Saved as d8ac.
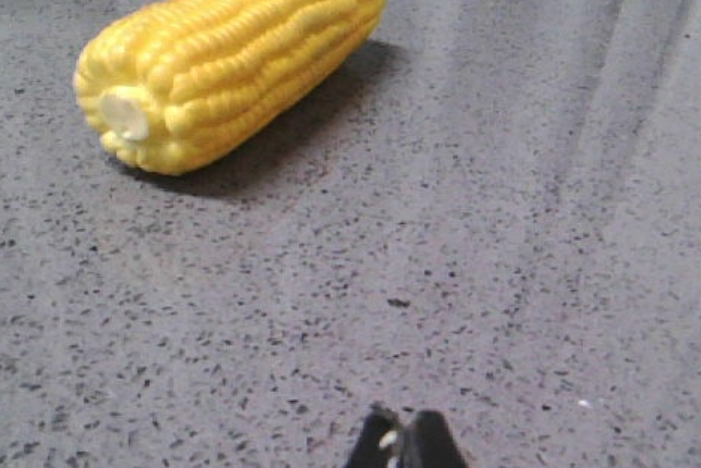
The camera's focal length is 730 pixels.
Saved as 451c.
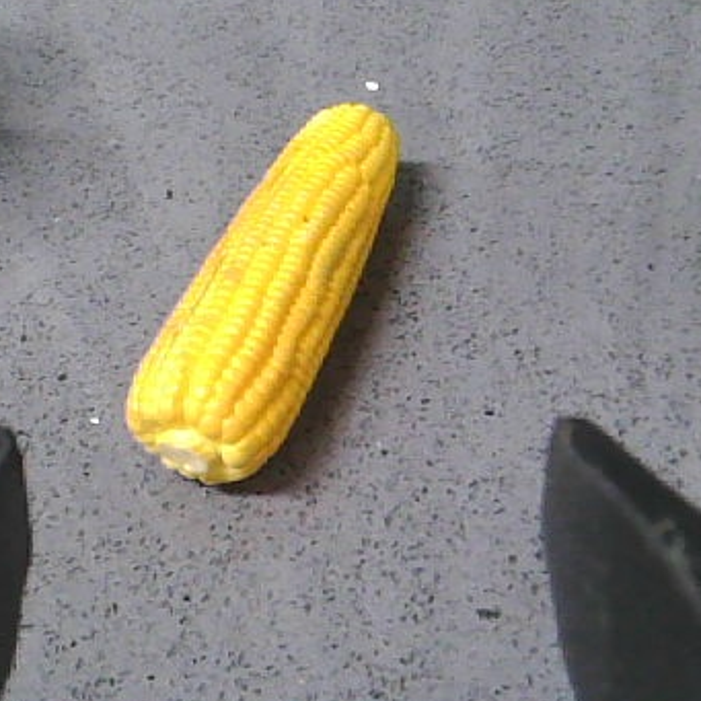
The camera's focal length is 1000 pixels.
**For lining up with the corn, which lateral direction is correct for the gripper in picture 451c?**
left

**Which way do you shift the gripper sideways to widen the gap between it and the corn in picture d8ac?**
right

